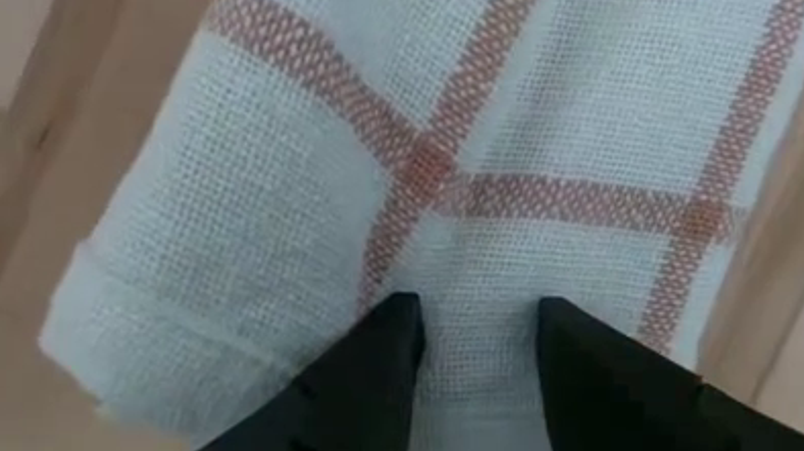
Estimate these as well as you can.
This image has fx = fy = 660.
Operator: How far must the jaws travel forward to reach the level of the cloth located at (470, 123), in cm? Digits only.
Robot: 0.8
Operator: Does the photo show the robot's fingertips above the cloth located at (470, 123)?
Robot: no
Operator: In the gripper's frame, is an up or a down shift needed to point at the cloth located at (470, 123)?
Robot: up
